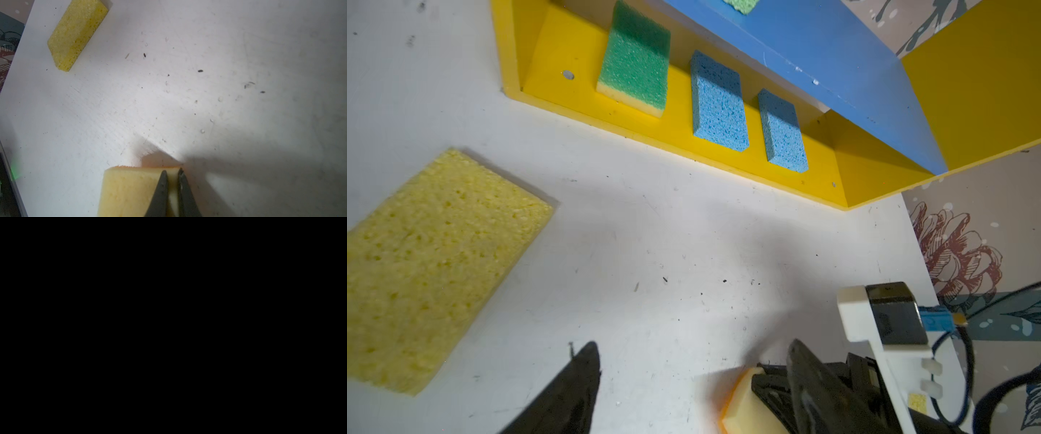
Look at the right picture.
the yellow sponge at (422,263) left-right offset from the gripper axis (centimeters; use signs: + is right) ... -15.9
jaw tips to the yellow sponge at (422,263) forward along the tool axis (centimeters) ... 5.7
